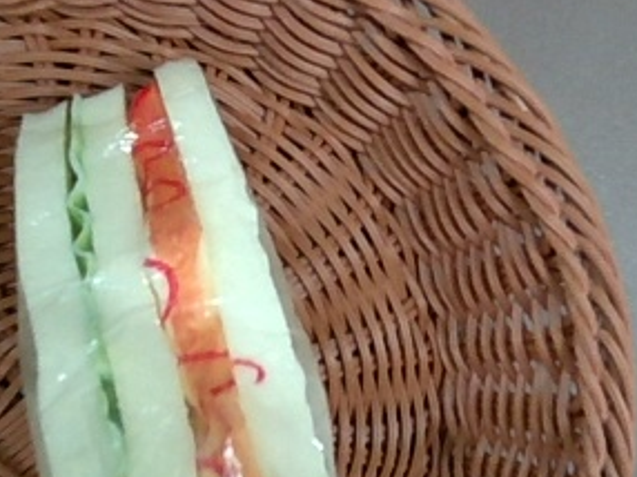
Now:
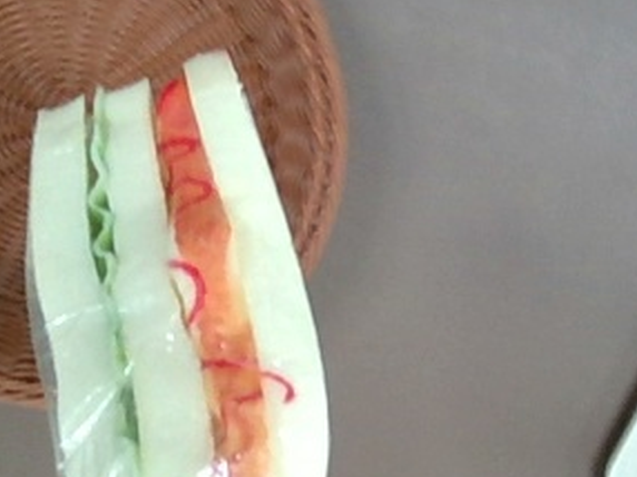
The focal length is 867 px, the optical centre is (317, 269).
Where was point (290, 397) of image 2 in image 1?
moved
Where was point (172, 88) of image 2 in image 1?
moved
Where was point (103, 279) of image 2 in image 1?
moved
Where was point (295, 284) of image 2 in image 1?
moved
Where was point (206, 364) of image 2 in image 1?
moved
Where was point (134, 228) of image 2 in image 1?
moved
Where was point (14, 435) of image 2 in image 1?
out of view
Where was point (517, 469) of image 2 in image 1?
out of view
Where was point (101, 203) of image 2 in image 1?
moved
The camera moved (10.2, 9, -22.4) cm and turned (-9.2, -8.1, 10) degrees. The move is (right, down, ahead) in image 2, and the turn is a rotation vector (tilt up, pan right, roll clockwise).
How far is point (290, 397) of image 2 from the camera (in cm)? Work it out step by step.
Match in image 1: it moved, so can't triangulate
Depth ≈ 13.0 cm
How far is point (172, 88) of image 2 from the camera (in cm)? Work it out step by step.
Match in image 1: it moved, so can't triangulate
Depth ≈ 15.8 cm
